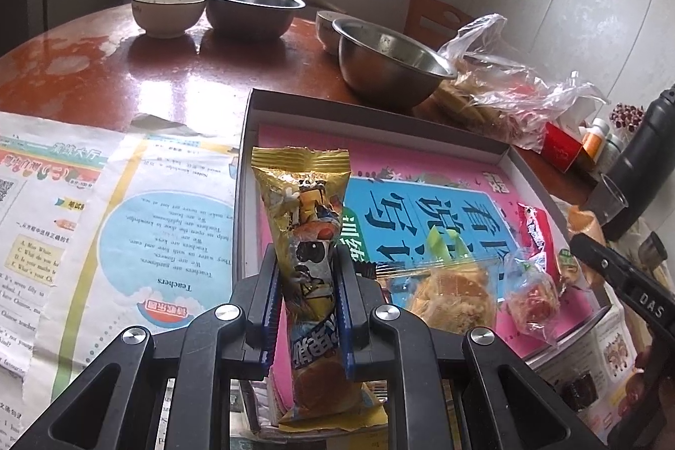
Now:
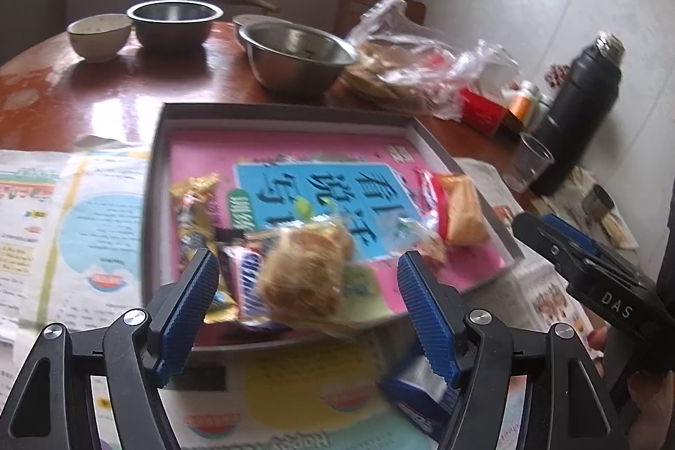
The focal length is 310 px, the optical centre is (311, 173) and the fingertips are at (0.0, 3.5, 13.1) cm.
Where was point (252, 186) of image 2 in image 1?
[358, 204]
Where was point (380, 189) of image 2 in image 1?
[484, 221]
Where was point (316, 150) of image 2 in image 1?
[417, 169]
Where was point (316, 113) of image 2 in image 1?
[419, 127]
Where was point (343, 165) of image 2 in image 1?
[447, 189]
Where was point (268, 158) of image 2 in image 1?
[371, 172]
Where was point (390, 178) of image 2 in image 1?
[492, 210]
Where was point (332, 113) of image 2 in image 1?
[435, 129]
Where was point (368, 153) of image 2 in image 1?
[468, 179]
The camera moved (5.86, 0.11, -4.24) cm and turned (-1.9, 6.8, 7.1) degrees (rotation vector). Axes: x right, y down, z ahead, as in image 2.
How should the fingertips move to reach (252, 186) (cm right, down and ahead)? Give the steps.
In image 1: (358, 204)
Lens distortion: small
With the camera's turn undone = (358, 204) rotated by (1.9, -6.8, -7.1) degrees = (324, 190)
Shift in x = 324 - 252 = 72 px
Pixels from centre = 324 - 311 = 13 px
Depth = (focal length * move right - pixels from centre * move ahead) / shift = (310 * 5.86 - 13 * (-4.24)) / 72 = (1816.6 - (-55.12)) / 72 = 1871.72 / 72 = 26.0 cm
Right of the camera = (x - centre x) * depth / focal length = (252 - 311) * 26.0 / 310 = -4.9 cm
Down from the camera = (y - centre y) * depth / focal length = (186 - 173) * 26.0 / 310 = 1.1 cm
From the fingertips = (right, down, depth) - fingertips = (-4.9, 1.1, 26.0) - (0.0, 3.5, 13.1) = (-4.9, -2.4, 12.9) cm
If I closed now, would that point be between the fingertips? no
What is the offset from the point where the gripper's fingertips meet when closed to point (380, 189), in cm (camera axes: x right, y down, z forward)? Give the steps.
In image 1: (484, 221)
Lens distortion: too large to triangulate
Depth ≈ 29.9 cm
Right of the camera ≈ 6.8 cm
Down from the camera ≈ 1.6 cm
From the fingertips = (right, down, depth) - fingertips = (6.8, 1.6, 29.9) - (0.0, 3.5, 13.1) = (6.8, -1.9, 16.8) cm
If I closed now, would that point be between the fingertips? no
